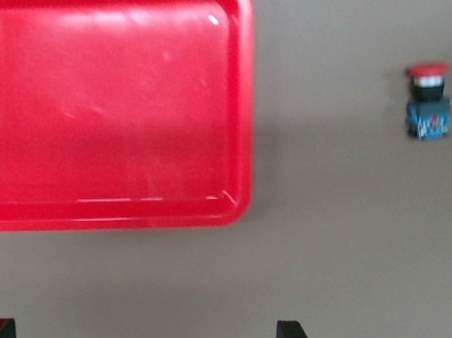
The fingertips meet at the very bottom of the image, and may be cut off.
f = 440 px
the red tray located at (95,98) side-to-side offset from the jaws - left by 7.9 cm
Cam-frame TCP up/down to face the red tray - up
